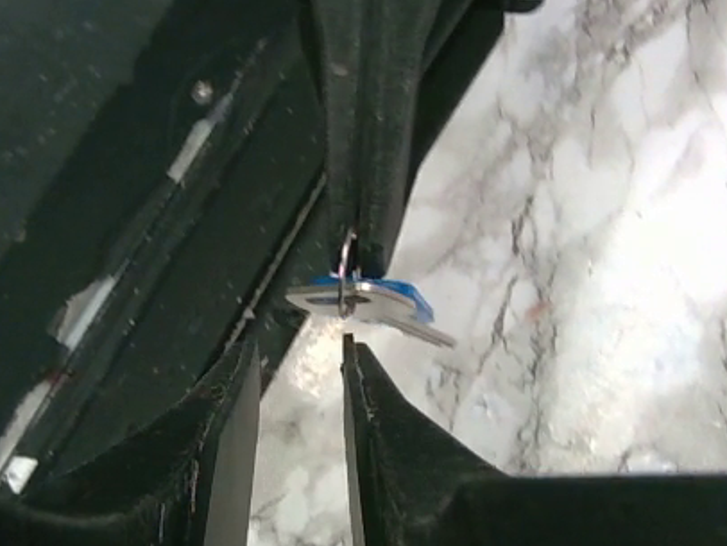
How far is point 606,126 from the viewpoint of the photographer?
13.43 inches

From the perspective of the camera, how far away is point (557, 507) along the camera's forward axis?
0.034m

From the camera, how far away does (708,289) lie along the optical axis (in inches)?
12.28

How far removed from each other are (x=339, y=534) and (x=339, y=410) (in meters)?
0.051

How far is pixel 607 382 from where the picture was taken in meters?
0.303

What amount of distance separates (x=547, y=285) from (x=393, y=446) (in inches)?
9.47

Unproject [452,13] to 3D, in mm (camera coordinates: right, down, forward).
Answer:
(17, -51, 138)

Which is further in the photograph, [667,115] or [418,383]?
[667,115]

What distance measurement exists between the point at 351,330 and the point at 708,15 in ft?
0.781

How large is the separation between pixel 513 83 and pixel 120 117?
0.666 ft

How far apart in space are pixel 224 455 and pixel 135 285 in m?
0.248

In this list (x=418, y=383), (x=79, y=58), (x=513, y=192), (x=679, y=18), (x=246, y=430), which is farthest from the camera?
(x=79, y=58)

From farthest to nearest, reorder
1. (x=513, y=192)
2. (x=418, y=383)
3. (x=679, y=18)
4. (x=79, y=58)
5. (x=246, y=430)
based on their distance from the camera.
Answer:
(x=79, y=58) > (x=679, y=18) > (x=513, y=192) > (x=418, y=383) > (x=246, y=430)

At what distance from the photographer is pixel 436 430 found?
0.327 feet

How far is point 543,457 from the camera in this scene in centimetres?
29.5

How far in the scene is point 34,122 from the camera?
369 millimetres

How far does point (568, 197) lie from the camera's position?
33.1 cm

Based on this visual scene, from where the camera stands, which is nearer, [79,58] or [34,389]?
[34,389]

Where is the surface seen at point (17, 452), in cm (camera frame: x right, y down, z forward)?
(-15.9, 8.2, 31.4)

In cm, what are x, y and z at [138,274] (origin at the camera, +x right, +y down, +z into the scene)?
(-10.9, 0.1, 33.7)

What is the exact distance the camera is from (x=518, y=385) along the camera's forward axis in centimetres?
30.5

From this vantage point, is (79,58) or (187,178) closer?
(187,178)

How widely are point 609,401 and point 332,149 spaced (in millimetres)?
218
